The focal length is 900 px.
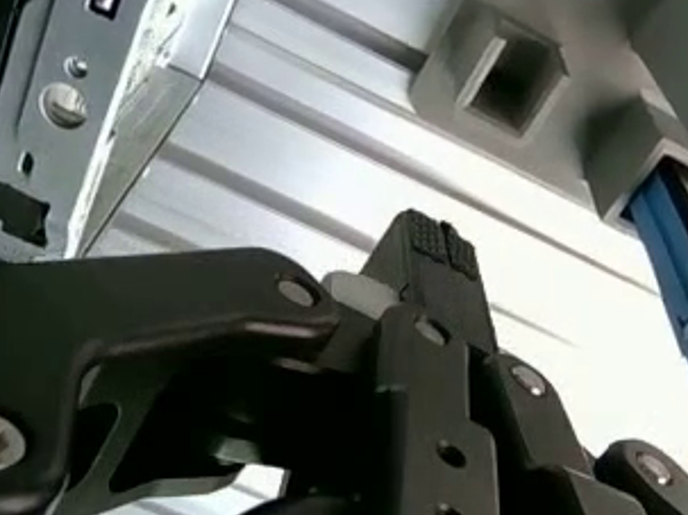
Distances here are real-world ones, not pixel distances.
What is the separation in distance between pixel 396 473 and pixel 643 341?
0.346 metres

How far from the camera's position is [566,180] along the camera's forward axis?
0.365m

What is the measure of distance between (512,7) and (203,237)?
0.528 feet

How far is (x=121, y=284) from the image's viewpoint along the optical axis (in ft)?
0.327

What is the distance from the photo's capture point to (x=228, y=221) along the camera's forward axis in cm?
39.3

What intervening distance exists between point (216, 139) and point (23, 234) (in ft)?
0.573

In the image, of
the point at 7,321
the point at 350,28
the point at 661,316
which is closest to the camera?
the point at 7,321

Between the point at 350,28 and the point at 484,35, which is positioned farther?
the point at 350,28

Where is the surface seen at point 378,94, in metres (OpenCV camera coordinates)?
(0.014, -0.064, 0.360)

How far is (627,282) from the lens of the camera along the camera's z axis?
1.286ft

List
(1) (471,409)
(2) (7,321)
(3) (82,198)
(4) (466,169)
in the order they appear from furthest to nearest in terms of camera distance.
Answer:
1. (4) (466,169)
2. (3) (82,198)
3. (1) (471,409)
4. (2) (7,321)

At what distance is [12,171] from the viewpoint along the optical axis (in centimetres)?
19.6

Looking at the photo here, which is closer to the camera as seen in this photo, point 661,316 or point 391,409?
point 391,409

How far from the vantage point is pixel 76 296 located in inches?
3.72

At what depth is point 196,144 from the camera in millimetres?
377

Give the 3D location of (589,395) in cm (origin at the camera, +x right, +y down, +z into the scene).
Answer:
(11.7, 6.6, 42.2)

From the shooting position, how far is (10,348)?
0.083m

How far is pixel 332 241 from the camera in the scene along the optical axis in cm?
39.4

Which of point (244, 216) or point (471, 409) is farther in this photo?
point (244, 216)

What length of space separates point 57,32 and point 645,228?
206mm

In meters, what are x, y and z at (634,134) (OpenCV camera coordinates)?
(0.108, -0.045, 0.335)

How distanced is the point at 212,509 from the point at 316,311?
15.35 inches

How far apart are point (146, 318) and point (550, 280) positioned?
1.045 feet
